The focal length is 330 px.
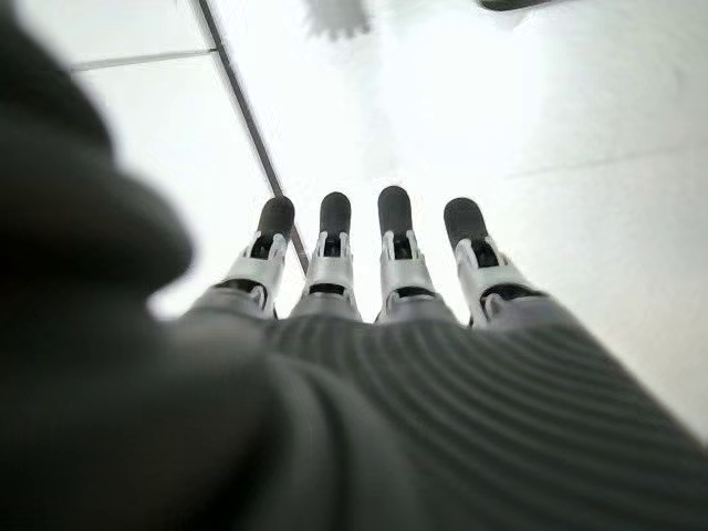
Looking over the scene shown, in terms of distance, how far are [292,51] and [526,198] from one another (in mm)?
363

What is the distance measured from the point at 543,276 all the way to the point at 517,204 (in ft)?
0.429

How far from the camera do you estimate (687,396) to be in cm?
54.1

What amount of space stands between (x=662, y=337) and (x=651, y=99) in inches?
14.20

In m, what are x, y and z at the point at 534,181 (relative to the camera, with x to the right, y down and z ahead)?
(0.277, -0.114, 0.438)

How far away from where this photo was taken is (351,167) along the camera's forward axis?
487 mm

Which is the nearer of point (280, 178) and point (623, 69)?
point (623, 69)

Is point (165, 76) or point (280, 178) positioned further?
point (280, 178)

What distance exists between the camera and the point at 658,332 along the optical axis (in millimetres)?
495

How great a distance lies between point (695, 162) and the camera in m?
0.382

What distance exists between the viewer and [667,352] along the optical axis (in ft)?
1.665

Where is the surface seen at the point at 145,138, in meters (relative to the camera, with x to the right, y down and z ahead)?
(-0.172, -0.123, 0.315)

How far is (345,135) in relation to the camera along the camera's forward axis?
18.19 inches

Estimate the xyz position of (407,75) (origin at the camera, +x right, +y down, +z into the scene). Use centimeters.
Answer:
(10.1, -23.6, 40.7)

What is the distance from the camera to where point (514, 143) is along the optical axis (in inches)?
16.51

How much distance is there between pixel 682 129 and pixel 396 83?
33.5 centimetres

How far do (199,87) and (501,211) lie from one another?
0.421 meters

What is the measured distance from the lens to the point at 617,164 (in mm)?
403

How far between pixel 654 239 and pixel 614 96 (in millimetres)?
201

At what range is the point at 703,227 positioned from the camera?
413mm

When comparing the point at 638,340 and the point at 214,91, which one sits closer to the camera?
the point at 214,91
